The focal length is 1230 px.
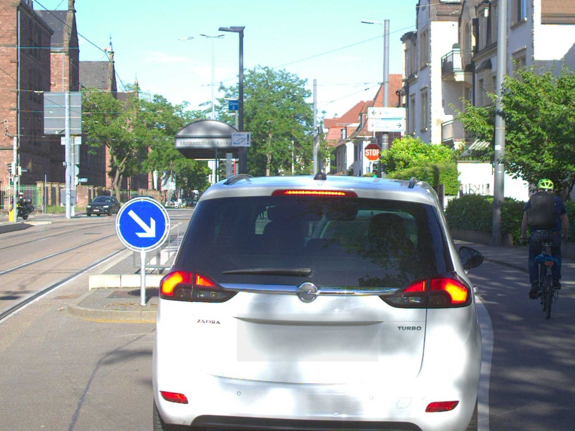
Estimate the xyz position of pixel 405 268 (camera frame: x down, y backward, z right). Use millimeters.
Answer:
(265, -6239, 596)

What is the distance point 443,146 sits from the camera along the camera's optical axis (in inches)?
2342

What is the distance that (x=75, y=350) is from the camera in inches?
471

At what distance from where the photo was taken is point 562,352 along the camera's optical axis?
491 inches

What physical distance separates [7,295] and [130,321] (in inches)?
165

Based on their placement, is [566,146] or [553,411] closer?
[553,411]

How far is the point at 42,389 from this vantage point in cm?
958

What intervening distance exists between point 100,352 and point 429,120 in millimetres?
60713

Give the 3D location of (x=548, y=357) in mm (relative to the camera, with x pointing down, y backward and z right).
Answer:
(1379, -11981, 2545)

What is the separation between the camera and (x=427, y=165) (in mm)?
57067

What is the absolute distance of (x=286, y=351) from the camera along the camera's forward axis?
20.6ft

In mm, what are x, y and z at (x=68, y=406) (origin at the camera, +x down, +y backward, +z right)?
(1349, -8768, -1556)

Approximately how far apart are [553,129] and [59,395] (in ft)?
75.9

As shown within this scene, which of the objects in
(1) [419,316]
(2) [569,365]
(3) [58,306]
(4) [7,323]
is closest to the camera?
(1) [419,316]

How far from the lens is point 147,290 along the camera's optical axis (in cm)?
1752

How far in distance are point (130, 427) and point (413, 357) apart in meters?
2.61

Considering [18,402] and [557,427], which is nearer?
[557,427]

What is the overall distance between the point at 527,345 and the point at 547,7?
3848 centimetres

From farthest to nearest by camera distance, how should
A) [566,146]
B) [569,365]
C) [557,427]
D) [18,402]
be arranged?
[566,146] > [569,365] > [18,402] > [557,427]

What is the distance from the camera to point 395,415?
6153 millimetres

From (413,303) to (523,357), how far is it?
6124 mm

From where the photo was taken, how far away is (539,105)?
97.5 ft

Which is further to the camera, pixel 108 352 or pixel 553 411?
pixel 108 352
